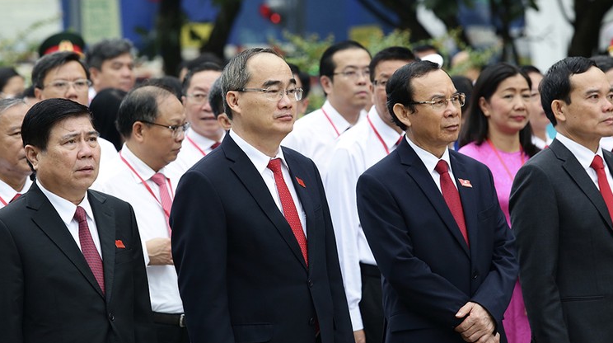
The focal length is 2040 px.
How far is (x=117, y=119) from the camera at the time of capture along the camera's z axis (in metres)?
12.6

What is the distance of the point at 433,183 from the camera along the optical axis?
33.5 ft

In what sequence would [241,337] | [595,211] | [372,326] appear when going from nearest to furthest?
[241,337] < [595,211] < [372,326]

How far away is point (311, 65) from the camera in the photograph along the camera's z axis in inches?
859

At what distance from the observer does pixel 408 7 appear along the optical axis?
88.7ft

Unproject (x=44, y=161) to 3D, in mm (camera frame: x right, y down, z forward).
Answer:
(-1207, -48, 9426)

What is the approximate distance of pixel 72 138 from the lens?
9.54 meters

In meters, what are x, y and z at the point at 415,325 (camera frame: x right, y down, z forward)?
(0.53, 0.75, 9.96)

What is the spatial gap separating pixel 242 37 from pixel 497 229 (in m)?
32.4

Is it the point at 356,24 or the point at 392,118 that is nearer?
the point at 392,118

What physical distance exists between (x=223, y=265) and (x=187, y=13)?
2005cm

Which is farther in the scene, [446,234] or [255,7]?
[255,7]

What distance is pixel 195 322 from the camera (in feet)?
29.2

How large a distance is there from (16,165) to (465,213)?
2.67 m

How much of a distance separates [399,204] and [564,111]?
161cm

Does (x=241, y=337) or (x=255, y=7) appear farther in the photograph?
(x=255, y=7)

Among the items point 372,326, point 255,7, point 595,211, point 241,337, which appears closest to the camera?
point 241,337

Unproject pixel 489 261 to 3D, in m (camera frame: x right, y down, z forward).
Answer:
(0.92, 0.45, 10.21)

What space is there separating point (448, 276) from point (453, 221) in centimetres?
28

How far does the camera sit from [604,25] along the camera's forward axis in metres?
25.7

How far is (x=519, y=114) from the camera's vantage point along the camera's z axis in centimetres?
1318

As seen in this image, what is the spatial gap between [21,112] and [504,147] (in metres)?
3.45

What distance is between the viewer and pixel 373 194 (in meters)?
10.2
